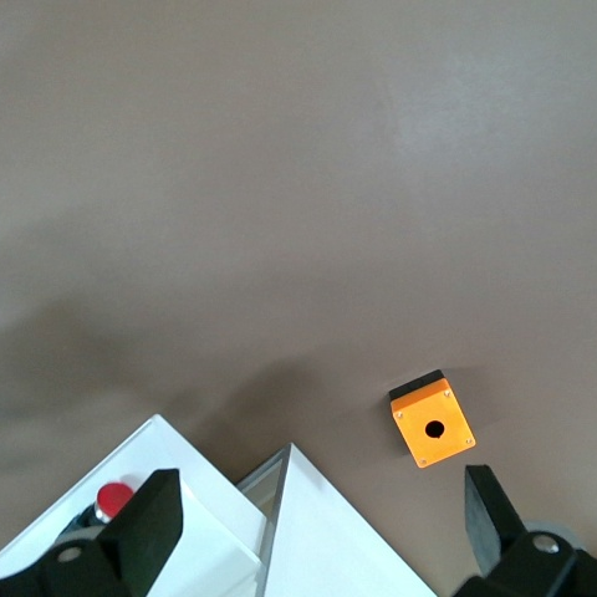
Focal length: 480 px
After a vertical flip (top swapped with bottom), which half of the image would the red button located at x=116, y=494 be in, left or right?
A) right
B) left
B) left
To drag the orange box located at x=428, y=413 toward the middle of the image, which side of it do you hold, left or right?
A) right
B) left
B) left
